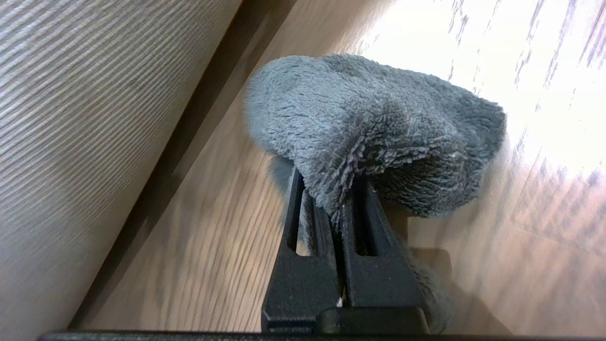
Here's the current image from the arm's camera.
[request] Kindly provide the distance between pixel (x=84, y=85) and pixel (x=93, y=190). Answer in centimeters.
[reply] 7.5cm
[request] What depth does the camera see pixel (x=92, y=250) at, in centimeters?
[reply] 24.3cm
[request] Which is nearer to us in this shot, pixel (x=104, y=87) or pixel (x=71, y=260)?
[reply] pixel (x=104, y=87)
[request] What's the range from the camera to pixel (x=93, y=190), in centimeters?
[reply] 20.7cm
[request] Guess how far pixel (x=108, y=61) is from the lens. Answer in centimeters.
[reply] 16.7cm
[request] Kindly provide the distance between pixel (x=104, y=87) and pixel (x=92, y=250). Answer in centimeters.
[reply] 14.2cm
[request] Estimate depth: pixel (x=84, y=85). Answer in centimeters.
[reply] 16.9cm
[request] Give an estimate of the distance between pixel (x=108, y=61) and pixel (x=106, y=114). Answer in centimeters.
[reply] 3.2cm
